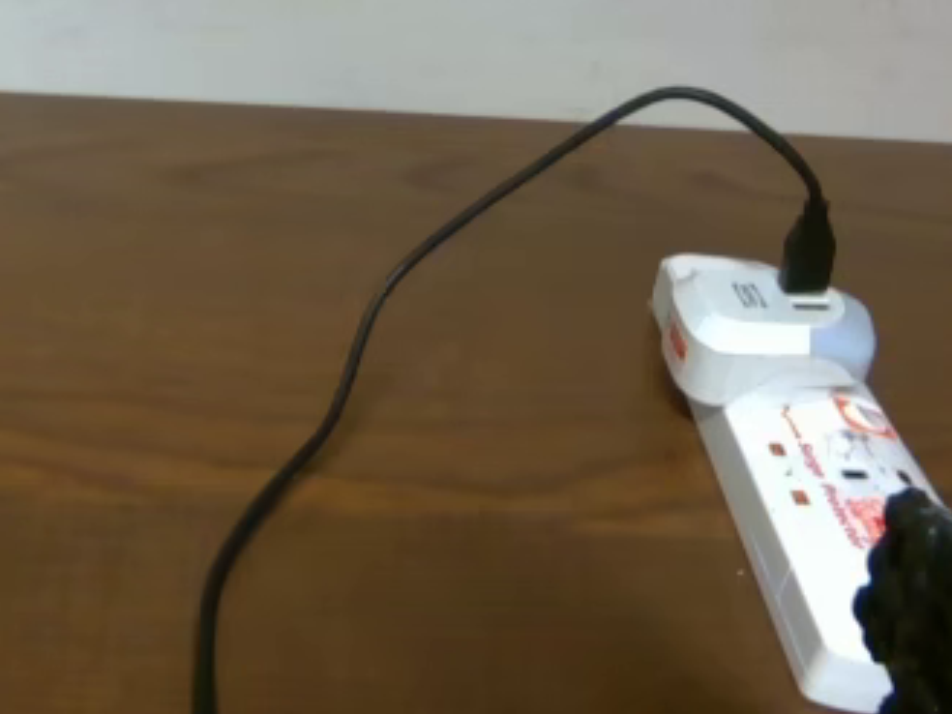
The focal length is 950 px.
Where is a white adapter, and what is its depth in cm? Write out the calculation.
Position in the image: (770, 349)
Endpoints: (729, 502), (896, 434)
Size in pixels = √((896 − 729)² + (502 − 434)²) = 180 px
Physical size ≈ 6.3 cm
Distance = focal length × physical size ÷ size in pixels = 950 × 6.3 ÷ 180 = 33.2 cm
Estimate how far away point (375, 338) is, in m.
0.41
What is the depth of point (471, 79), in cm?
61.3
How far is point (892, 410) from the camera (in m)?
0.38
